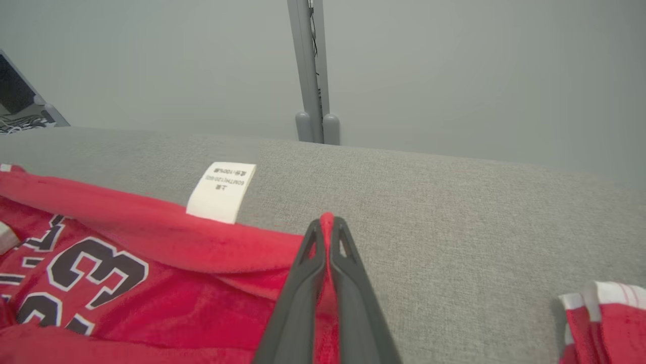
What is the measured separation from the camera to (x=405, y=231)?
0.20 meters

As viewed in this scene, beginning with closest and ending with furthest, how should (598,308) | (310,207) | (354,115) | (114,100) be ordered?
(598,308) → (310,207) → (354,115) → (114,100)

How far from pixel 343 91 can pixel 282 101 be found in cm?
15.1

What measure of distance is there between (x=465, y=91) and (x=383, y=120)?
0.528 feet

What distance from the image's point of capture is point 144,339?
14.3 cm

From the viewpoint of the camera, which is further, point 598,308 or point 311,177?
point 311,177

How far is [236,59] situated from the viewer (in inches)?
21.51

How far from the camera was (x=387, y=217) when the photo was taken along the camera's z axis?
208 millimetres

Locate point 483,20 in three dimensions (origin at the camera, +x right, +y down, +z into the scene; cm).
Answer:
(25.6, -28.7, 38.1)

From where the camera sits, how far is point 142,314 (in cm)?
15.2

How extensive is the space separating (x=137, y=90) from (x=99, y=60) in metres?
0.12

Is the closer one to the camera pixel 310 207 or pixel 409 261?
pixel 409 261

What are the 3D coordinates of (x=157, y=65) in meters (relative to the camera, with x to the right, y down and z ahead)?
(-0.417, -0.343, 0.614)

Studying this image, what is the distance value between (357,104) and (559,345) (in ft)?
1.65

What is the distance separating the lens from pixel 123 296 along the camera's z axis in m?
0.16

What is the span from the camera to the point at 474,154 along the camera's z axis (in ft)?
1.77

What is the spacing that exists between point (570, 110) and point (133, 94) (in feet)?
3.41

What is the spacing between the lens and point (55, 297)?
163 mm

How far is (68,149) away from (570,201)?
63.6cm

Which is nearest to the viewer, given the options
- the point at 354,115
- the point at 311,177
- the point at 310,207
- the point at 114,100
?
the point at 310,207

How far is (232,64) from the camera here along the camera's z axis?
55.6cm

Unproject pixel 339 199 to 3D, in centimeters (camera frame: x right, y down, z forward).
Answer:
(1.5, -0.2, 22.6)

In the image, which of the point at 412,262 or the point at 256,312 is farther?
the point at 412,262
